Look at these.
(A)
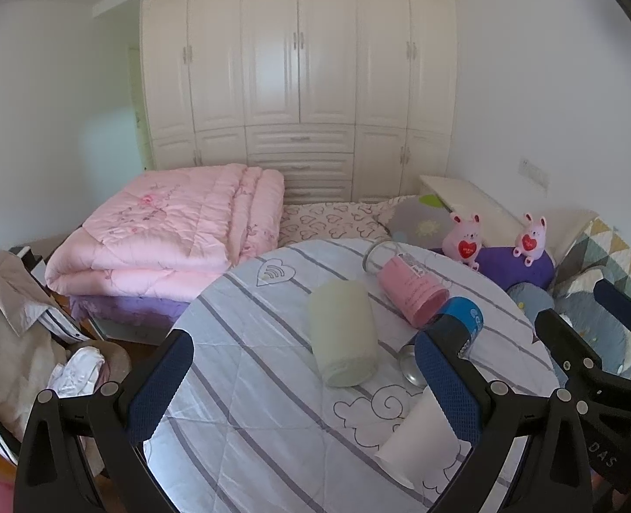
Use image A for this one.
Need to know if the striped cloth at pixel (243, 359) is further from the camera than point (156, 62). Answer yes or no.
no
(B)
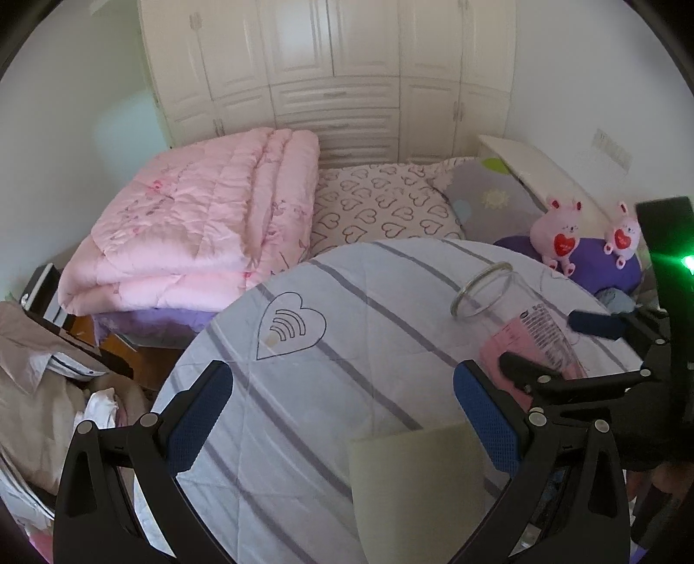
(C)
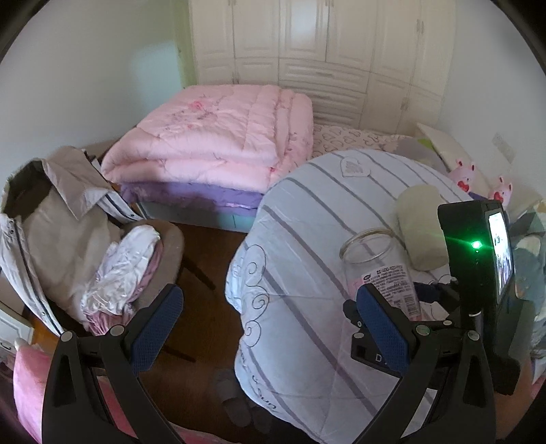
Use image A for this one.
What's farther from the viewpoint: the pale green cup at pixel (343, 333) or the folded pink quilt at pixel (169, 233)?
folded pink quilt
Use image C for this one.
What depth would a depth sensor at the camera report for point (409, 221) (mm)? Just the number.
235
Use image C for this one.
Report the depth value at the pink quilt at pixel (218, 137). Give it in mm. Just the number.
731
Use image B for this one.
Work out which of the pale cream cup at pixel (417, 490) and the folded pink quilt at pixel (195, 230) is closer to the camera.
pale cream cup
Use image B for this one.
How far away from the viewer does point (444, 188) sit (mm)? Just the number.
1057
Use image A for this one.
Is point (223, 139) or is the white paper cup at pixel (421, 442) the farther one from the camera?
point (223, 139)
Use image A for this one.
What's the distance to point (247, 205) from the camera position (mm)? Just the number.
1119
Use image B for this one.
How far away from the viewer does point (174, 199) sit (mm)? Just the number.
738
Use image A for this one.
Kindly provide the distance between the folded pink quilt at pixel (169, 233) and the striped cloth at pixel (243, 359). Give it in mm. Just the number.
701
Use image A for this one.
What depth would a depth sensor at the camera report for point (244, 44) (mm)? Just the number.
1347
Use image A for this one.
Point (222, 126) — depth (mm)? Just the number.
1686
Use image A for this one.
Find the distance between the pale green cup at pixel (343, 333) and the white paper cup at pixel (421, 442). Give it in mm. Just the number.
134
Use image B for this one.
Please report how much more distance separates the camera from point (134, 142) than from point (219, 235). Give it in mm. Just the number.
1169
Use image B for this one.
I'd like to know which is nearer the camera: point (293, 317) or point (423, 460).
point (423, 460)
